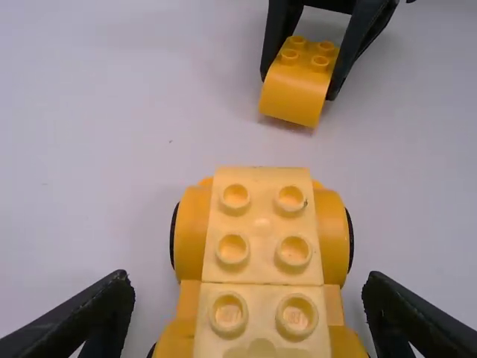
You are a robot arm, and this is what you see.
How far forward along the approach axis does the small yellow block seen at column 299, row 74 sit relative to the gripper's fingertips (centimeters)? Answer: 8.7 centimeters more.
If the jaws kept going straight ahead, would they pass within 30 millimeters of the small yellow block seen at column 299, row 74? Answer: no
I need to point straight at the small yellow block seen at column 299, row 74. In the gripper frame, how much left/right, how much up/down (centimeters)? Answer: Move 2.7 centimeters to the right and 5.6 centimeters up.
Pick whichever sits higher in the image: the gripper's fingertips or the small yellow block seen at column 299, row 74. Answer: The small yellow block seen at column 299, row 74 is higher in the image.
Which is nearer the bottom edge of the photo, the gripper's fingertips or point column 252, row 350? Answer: Point column 252, row 350 is closer to the bottom edge than the gripper's fingertips.
